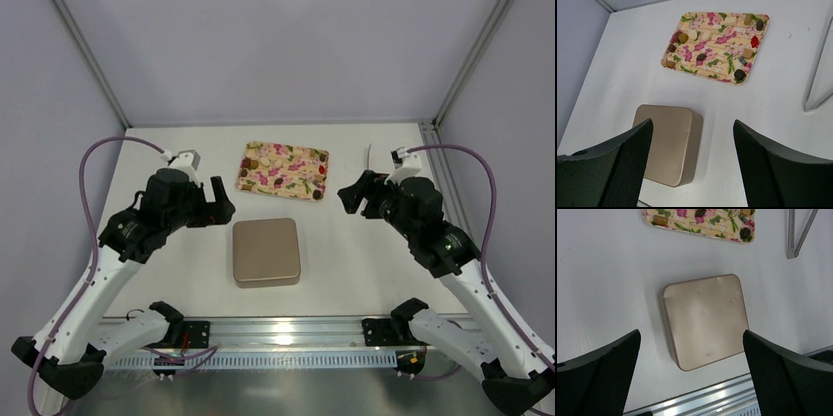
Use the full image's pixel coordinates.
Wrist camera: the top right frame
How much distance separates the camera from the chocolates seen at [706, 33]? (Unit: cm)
51.4 cm
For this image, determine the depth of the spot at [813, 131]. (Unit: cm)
33.9 cm
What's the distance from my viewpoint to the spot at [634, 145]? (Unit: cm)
10.7 cm
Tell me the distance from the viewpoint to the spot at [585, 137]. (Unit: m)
0.635 m
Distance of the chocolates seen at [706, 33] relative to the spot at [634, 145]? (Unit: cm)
47.8 cm
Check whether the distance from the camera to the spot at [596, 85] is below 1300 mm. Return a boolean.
True
